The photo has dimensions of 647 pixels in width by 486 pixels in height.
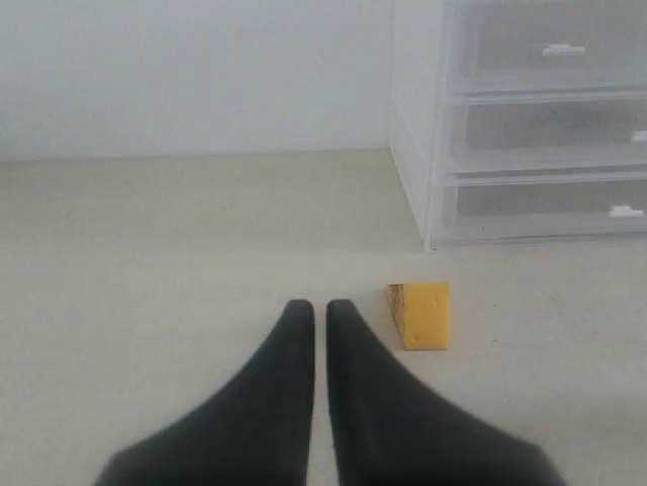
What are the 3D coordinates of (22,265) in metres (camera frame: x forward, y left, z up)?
(0.483, 0.287, -0.043)

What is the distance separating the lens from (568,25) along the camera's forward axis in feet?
1.256

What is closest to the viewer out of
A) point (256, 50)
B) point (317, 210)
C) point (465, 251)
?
point (465, 251)

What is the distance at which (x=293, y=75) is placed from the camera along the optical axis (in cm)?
63.9

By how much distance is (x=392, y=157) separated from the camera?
0.658 m

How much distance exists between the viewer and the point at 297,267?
0.462 m

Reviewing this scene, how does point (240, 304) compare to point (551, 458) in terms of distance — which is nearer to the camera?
point (551, 458)

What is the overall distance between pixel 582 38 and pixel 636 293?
0.209 m

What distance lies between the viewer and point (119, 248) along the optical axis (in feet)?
1.645

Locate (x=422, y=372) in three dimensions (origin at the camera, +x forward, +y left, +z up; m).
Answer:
(0.351, -0.071, -0.106)

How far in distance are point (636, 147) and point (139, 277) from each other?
454 millimetres

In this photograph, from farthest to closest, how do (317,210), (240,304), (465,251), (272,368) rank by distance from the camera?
(317,210) > (465,251) > (240,304) > (272,368)

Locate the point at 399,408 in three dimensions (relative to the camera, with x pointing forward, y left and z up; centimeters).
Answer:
(6.8, -1.1, -2.5)

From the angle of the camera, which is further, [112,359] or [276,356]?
[112,359]

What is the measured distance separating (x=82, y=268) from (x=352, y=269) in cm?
25.5

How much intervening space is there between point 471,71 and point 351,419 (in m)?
0.385

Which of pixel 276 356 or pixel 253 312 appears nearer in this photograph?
pixel 276 356

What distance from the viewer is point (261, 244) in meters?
0.499

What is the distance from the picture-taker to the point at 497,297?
41.6cm

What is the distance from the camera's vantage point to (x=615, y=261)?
1.482 feet

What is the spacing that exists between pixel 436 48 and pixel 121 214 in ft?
1.239

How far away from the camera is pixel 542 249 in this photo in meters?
0.472

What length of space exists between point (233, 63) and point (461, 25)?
335 millimetres
